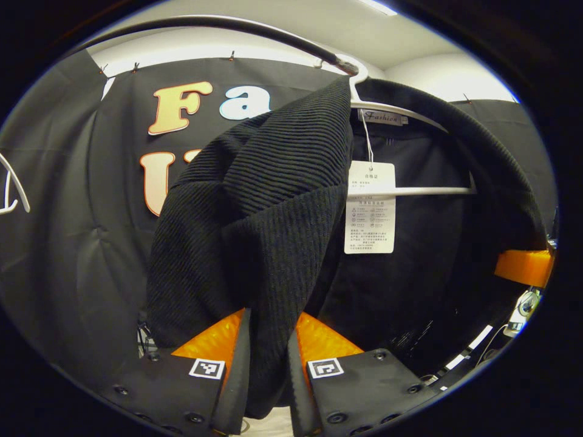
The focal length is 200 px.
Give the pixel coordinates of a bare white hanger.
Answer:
[6, 190]

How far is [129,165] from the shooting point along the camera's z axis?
0.643 m

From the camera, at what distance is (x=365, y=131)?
0.166 metres

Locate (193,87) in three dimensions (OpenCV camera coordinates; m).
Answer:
(-0.476, -0.783, 0.689)

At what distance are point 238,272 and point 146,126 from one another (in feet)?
3.274

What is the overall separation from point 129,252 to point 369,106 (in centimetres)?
104.6

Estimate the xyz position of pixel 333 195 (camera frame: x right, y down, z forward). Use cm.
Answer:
(2.5, -1.5, 11.4)

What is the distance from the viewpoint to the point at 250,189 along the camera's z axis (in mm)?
120

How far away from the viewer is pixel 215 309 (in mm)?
145

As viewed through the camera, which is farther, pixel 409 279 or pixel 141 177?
pixel 141 177

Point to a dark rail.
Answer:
(220,23)

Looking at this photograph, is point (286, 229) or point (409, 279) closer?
point (286, 229)

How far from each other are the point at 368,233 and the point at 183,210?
0.170m

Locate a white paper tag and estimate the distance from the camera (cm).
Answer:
(369, 207), 16.8 cm

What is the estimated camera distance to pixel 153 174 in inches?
27.06

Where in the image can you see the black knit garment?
(256, 200)

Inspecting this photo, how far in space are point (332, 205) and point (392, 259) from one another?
0.108 m

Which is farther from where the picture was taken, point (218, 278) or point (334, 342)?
point (218, 278)

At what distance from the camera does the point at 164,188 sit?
718mm

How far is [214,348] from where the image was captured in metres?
0.067

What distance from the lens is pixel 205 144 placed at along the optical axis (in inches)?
29.94
